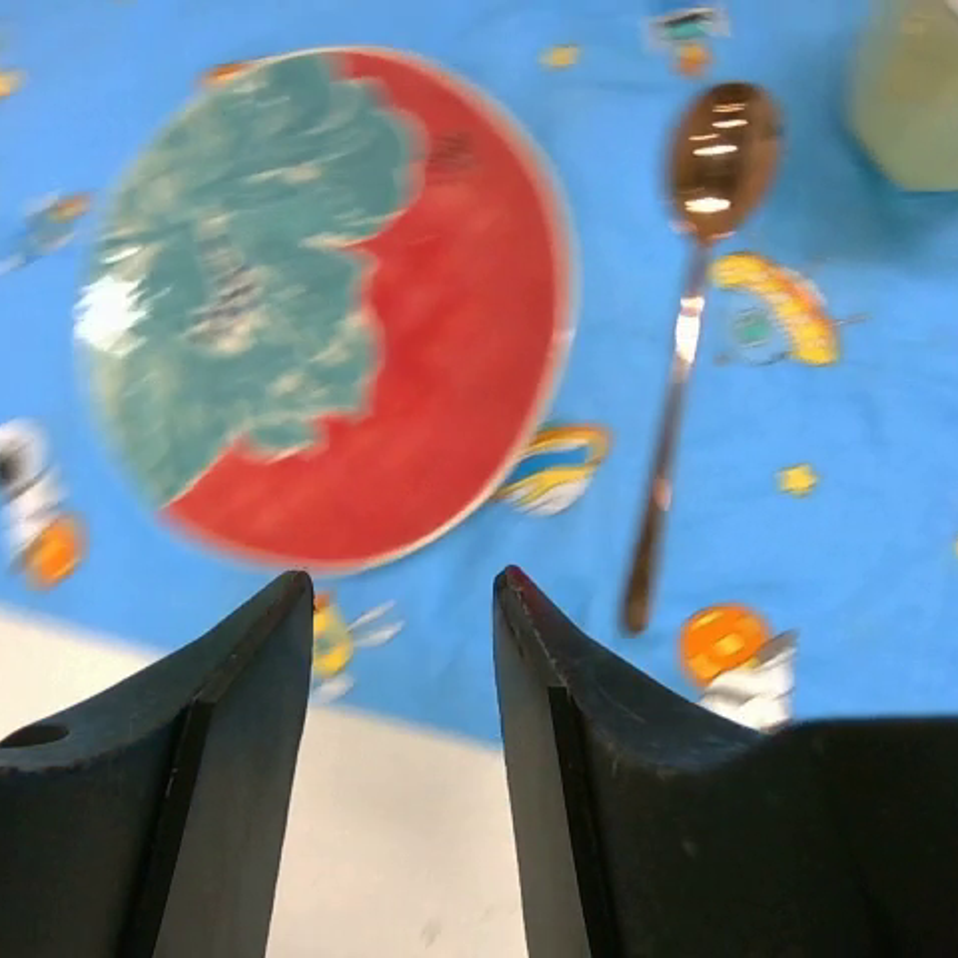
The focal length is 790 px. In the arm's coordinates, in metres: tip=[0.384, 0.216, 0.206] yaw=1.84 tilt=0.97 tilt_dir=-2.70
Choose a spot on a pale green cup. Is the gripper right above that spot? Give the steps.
Pale green cup: at (955, 78)
Where the gripper would land: (527, 561)
Error right in the picture ~ 0.133 m
Error up in the picture ~ 0.133 m
Picture right, in the arm's axes = (cos(yaw), sin(yaw)) = (cos(1.84), sin(1.84)) = (-0.266, 0.964)
Picture up, in the arm's axes = (-sin(yaw), cos(yaw)) = (-0.964, -0.266)
Move = error right * picture right + error up * picture up = 0.133 * (-0.266, 0.964) + 0.133 * (-0.964, -0.266) = (-0.164, 0.093) m
Goal = tip + move = (0.384, 0.216) + (-0.164, 0.093) = (0.220, 0.309) m
Distance to move = sqrt((-0.164)**2 + 0.093**2) = 0.189 m
Lined up (within 0.02 m)? 0.189 >= 0.02, so no
